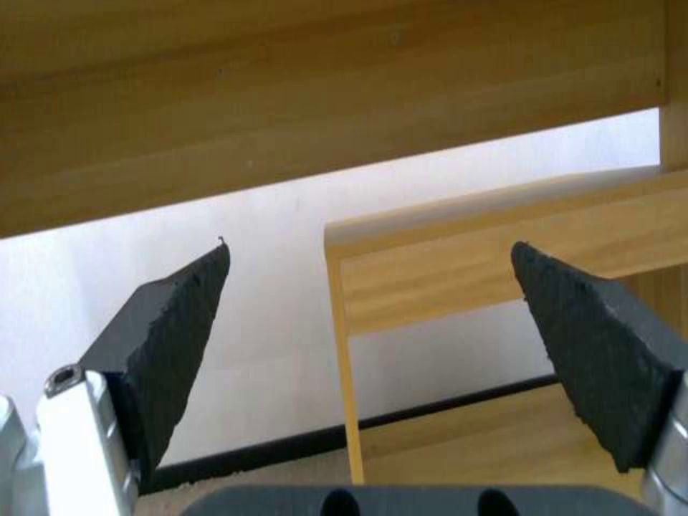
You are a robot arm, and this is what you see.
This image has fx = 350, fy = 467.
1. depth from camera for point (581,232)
17.2 inches.
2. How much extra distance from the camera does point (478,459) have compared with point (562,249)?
10.2 inches.
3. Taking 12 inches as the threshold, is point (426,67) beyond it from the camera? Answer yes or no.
Yes.
